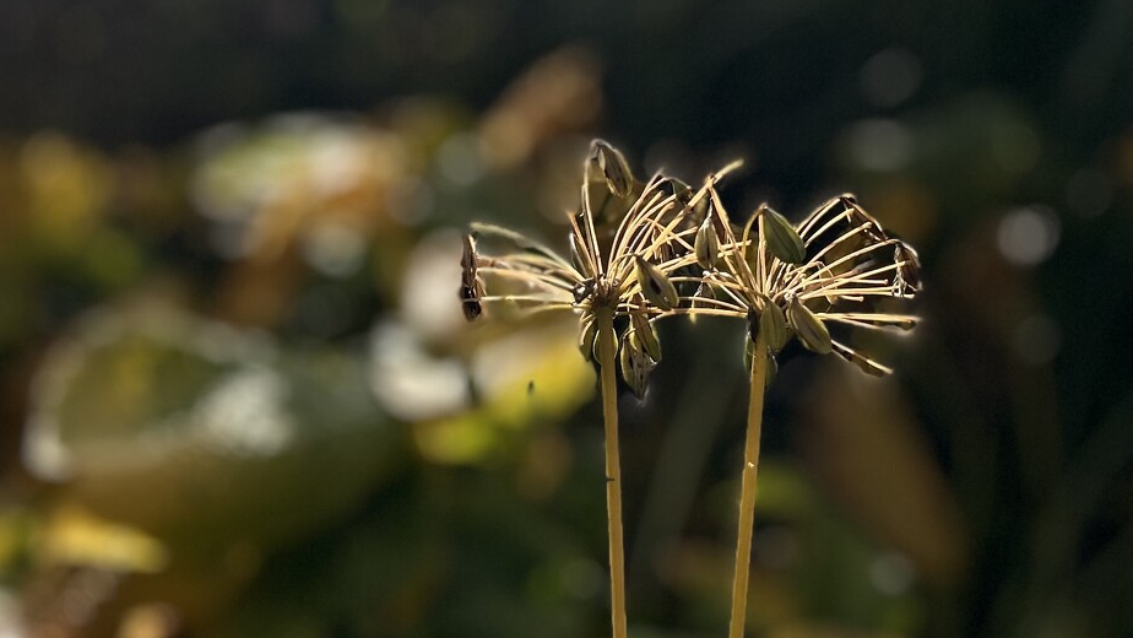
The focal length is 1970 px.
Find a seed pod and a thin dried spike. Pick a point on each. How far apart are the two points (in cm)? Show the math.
Seed pod: pixel (470, 281), depth ≈ 71.5 cm
Thin dried spike: pixel (589, 227), depth ≈ 72.3 cm
Gap across the image ≈ 4.8 cm
Depth gap = 72.3 − 71.5 = 0.8 cm
Straight-line distance = √(gap across the image² + depth gap²) = √(4.8² + 0.8²) = 4.9 cm
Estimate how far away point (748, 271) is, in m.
0.709
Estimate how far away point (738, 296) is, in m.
0.717
